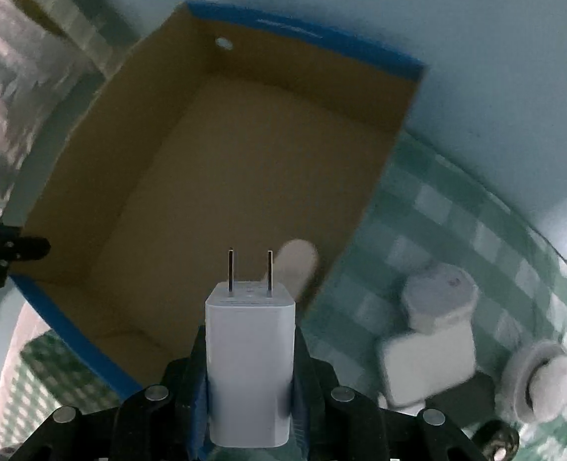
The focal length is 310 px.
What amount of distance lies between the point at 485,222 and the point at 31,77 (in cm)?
69.3

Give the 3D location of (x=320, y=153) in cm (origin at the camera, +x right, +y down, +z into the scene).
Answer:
(3.8, -7.8, 30.2)

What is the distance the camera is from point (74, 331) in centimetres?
18.7

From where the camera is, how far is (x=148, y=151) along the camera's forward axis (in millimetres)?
307

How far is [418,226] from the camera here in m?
0.270

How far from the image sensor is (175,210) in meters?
0.304

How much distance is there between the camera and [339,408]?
7.1 centimetres

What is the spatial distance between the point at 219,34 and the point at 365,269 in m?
0.276

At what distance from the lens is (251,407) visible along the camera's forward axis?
0.088m

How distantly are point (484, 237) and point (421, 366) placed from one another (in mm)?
144

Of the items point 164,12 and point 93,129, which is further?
point 164,12

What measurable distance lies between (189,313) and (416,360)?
8.32 inches

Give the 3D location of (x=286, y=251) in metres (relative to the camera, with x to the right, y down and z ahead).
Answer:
(0.003, 0.018, 0.269)

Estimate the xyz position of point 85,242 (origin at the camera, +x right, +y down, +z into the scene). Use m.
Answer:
(-0.198, 0.008, 0.263)

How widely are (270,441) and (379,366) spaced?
0.188 m

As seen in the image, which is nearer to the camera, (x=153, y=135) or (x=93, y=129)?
(x=93, y=129)

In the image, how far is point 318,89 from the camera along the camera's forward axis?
0.293 m

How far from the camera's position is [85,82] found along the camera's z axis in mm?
473

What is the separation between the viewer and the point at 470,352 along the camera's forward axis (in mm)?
209

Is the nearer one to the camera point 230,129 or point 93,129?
point 93,129

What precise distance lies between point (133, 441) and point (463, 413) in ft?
0.862
